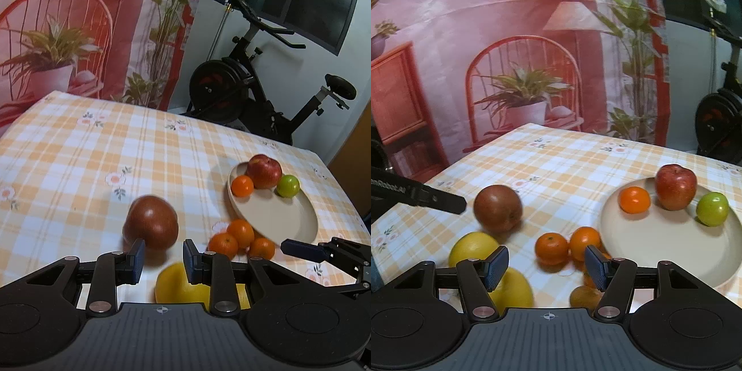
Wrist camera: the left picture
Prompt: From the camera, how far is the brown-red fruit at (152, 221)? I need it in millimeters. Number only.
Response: 205

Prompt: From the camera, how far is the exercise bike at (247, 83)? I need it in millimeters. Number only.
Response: 1125

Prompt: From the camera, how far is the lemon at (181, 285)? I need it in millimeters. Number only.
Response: 172

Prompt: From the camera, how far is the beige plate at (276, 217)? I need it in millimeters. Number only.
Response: 328

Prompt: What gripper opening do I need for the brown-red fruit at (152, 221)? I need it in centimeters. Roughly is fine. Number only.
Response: 6

